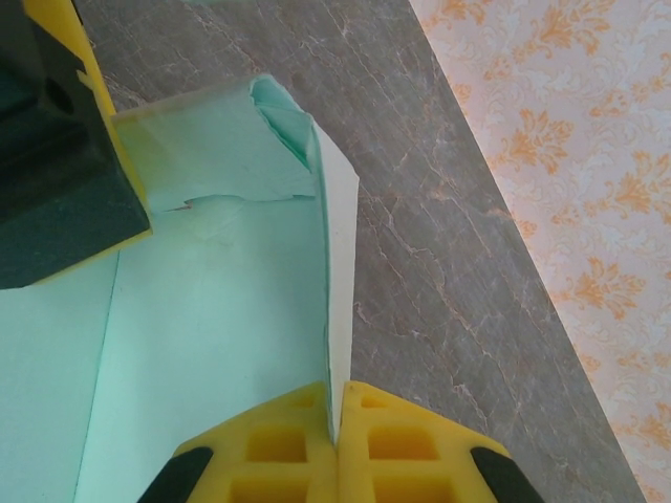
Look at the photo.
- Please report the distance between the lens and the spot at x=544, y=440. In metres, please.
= 0.308
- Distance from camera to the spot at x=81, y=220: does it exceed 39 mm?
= yes
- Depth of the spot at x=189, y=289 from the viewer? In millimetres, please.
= 127
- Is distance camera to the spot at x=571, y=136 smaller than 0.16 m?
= no
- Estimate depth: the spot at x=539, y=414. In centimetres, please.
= 31.2
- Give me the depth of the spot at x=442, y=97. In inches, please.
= 13.8
